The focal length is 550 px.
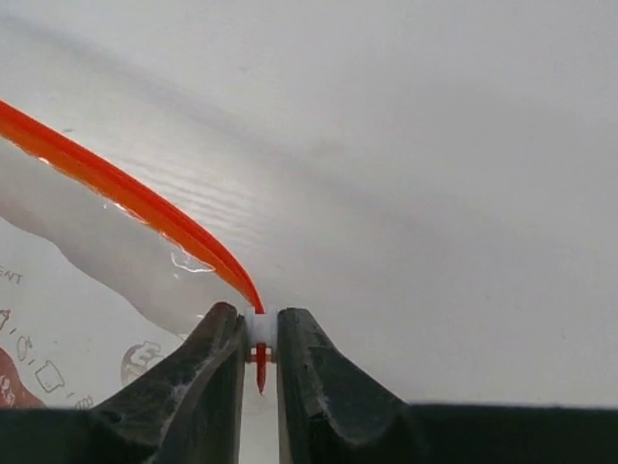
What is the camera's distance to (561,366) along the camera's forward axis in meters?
0.355

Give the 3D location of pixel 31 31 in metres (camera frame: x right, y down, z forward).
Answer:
(-0.174, -0.126, 0.332)

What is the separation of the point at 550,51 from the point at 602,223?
11.7cm

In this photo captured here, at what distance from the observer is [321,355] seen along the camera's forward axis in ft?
0.341

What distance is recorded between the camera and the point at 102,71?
0.335 m

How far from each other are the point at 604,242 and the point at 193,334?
331 millimetres

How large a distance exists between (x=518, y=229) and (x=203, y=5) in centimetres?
24.6

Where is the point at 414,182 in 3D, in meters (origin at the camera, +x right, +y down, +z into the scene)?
(0.066, -0.031, 0.353)

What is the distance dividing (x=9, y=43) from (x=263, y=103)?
6.41 inches

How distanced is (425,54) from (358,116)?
61 millimetres

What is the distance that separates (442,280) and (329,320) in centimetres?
7.6

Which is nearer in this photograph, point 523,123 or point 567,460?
point 567,460

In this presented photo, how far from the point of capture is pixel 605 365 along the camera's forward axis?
35.9 cm

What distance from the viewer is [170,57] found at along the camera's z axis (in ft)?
1.120

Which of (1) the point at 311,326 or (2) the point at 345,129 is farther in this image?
(2) the point at 345,129

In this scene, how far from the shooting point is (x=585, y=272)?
36.2 centimetres

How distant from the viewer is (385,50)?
14.12 inches

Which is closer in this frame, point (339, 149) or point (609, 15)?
point (339, 149)

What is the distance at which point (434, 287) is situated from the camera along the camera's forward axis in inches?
13.75

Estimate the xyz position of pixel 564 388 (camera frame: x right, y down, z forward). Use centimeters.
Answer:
(16.1, 9.9, 35.4)

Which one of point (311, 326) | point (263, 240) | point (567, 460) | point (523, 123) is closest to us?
point (567, 460)

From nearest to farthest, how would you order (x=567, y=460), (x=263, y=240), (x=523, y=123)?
1. (x=567, y=460)
2. (x=263, y=240)
3. (x=523, y=123)

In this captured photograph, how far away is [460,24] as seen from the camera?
1.202 ft
